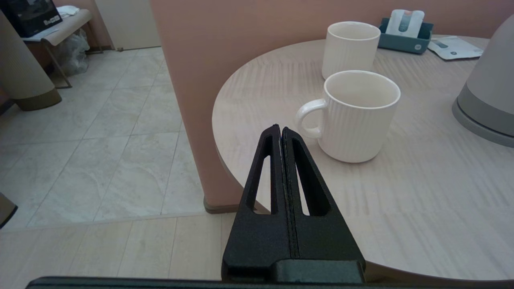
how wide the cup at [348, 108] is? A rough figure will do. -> 9 cm
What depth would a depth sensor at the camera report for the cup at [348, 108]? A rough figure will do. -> 29 cm
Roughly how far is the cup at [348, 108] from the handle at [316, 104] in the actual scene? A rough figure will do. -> 4 cm
